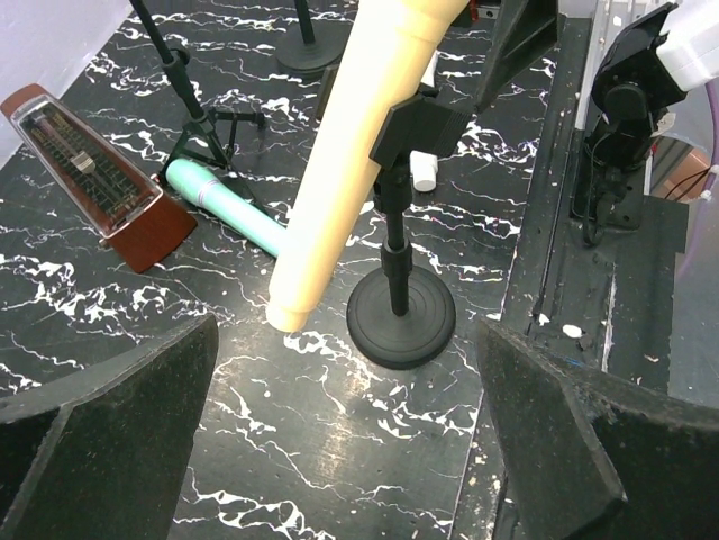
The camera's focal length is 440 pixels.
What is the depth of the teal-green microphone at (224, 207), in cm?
49.9
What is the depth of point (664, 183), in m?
0.493
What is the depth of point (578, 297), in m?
0.442
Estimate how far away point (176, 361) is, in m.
0.115
